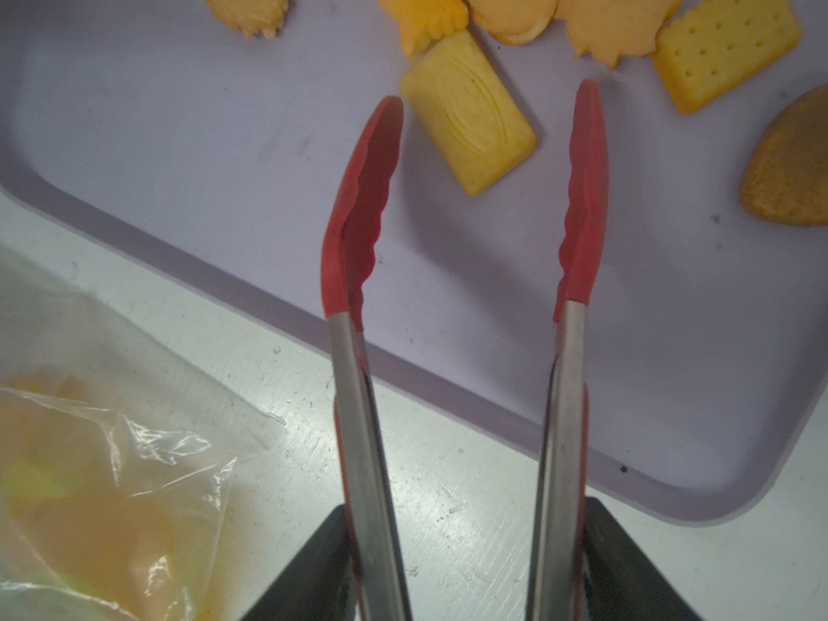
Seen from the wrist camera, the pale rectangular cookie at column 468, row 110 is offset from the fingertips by 0.007 m right.
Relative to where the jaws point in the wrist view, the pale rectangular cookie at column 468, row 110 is 0.096 m up.
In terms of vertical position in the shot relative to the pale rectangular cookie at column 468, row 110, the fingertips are further down.
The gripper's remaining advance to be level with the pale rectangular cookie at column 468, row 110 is 0.095 m.
